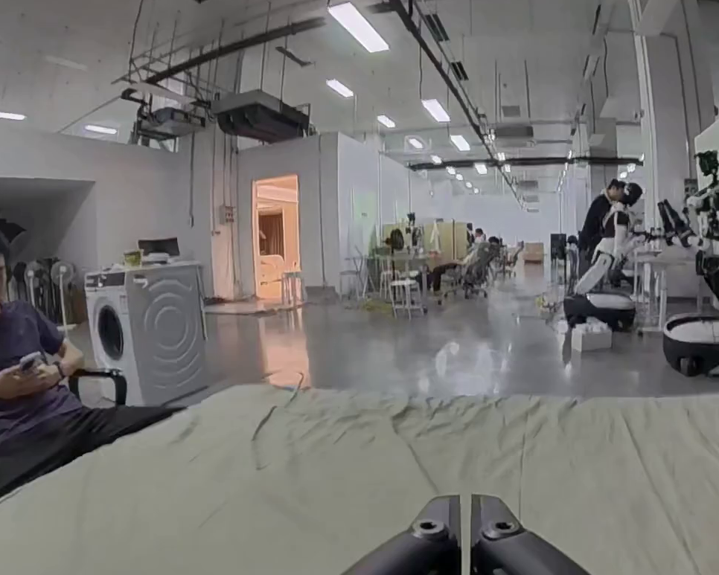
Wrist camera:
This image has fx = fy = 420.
**Question:** Is it the case that the point at (x=233, y=251) lies farther from the camera than the point at (x=711, y=212)?
**Answer:** yes

**Question:** what's the gap in depth from the point at (x=283, y=375) to the point at (x=219, y=248)
Report lengths in feet. A rough figure will do.
**Answer:** 14 ft

**Question:** the point at (x=348, y=17) vs the point at (x=152, y=380), which is further away
**Answer:** the point at (x=348, y=17)

**Question:** how far away is the point at (x=313, y=367) from the camera in this shot
Report lengths in feet. A rough figure will do.
**Answer:** 12 ft

**Question:** Straight-line distance, the point at (x=711, y=212) to the point at (x=283, y=375)? Report lengths in feet. A rough figure will do.
**Answer:** 11 ft

